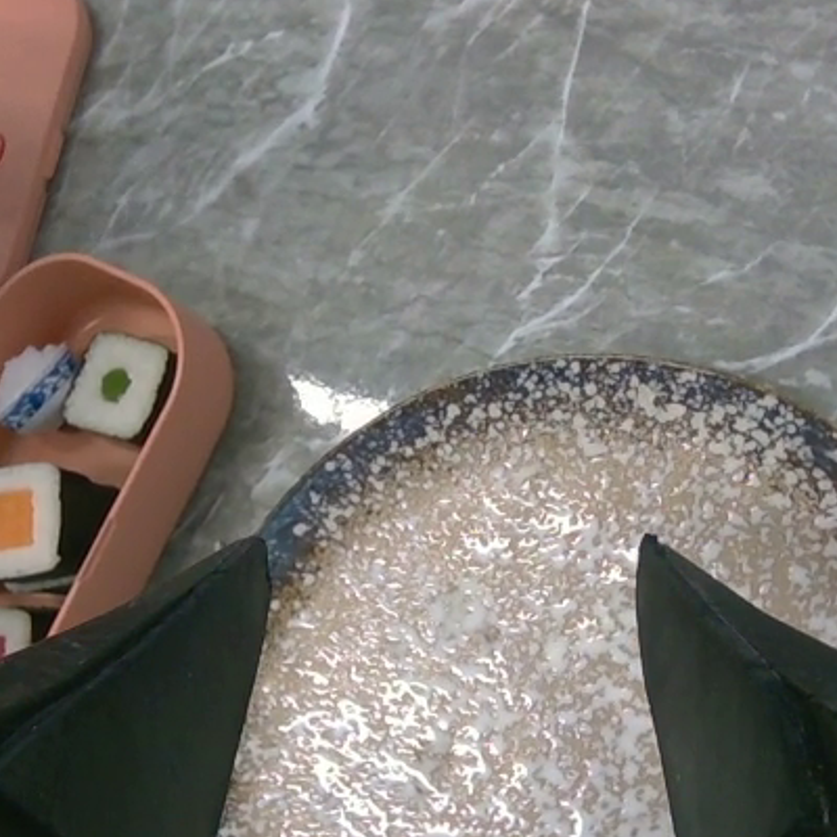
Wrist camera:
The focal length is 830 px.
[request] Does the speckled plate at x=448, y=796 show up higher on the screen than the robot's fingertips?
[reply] No.
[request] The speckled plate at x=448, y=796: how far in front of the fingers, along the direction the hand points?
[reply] 0.007 m.
